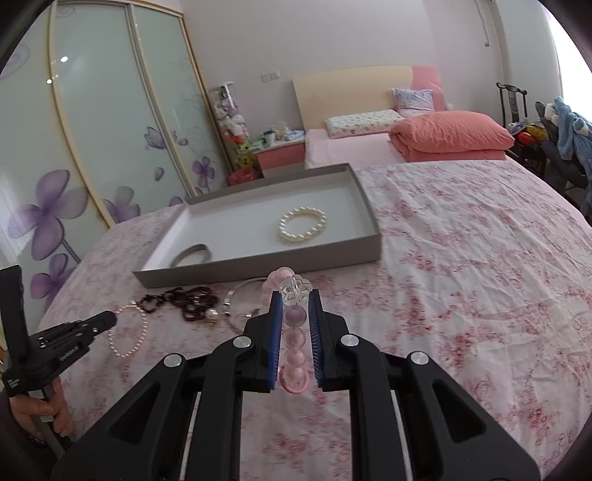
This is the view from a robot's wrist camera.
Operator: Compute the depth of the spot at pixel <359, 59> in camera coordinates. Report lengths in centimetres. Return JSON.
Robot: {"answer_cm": 160}
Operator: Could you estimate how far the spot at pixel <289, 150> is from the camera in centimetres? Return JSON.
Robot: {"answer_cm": 191}
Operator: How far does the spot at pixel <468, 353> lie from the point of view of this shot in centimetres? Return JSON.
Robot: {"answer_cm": 12}
